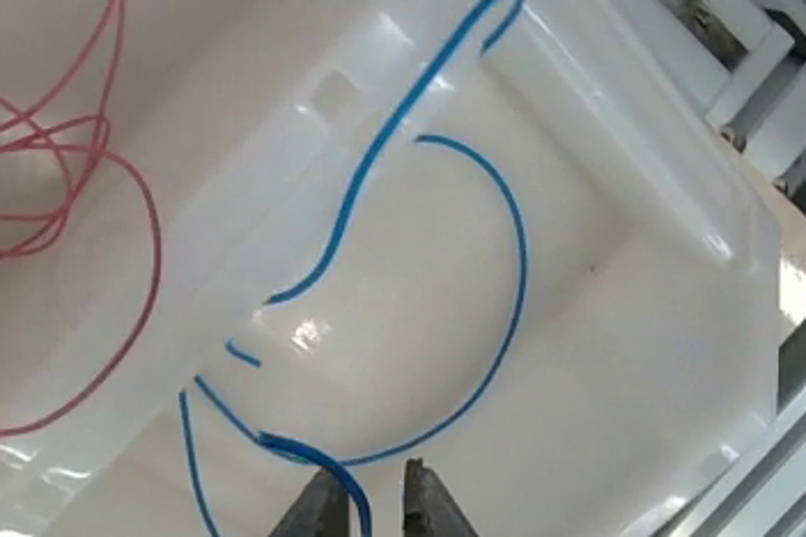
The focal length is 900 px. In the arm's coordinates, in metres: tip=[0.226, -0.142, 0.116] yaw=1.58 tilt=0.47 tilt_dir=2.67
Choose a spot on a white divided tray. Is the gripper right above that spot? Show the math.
White divided tray: pixel (662, 299)
Going straight down, the gripper lands at: (291, 273)
Gap right in the picture ~ 0.093 m
Gap up in the picture ~ -0.004 m
Picture right, in the arm's axes = (cos(yaw), sin(yaw)) = (cos(1.58), sin(1.58)) = (-0.009, 1.000)
Picture up, in the arm's axes = (-sin(yaw), cos(yaw)) = (-1.000, -0.009)
Move = gap right * picture right + gap up * picture up = 0.093 * (-0.009, 1.000) + (-0.004) * (-1.000, -0.009) = (0.003, 0.093) m
Goal = tip + move = (0.226, -0.142) + (0.003, 0.093) = (0.229, -0.049) m
Distance to move = sqrt(0.003**2 + 0.093**2) = 0.093 m
Lined up (within 0.02 m)? 0.093 >= 0.02, so no
